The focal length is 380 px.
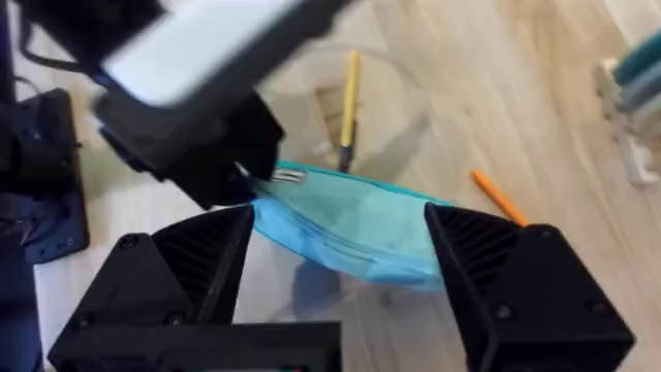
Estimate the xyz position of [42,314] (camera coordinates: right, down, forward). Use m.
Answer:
(-0.317, 0.145, 0.409)

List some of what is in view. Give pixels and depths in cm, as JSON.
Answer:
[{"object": "orange pen", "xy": [499, 198], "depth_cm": 36.5}, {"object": "yellow pen", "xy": [349, 98], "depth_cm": 40.7}, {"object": "bag", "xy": [351, 223], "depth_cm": 31.7}]

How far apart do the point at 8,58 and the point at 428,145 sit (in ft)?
1.75

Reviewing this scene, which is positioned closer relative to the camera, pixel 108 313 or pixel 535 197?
pixel 108 313

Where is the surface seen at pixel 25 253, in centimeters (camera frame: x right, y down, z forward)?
(-34.2, 8.1, 41.6)

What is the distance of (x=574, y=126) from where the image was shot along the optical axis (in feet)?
1.24

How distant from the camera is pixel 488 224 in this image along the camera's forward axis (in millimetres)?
153

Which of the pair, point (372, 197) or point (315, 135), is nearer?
point (372, 197)

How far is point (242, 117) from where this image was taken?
259 mm

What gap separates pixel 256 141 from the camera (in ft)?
0.92

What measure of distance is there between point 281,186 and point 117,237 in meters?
0.22

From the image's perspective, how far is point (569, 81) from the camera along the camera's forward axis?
1.273ft

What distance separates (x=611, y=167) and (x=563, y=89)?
0.298 ft

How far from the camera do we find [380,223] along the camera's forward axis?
0.32 m

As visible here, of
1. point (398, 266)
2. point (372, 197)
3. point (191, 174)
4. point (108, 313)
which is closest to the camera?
point (108, 313)

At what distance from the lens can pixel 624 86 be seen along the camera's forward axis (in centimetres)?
34.9

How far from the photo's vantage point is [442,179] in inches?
15.10

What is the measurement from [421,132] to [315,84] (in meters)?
0.13
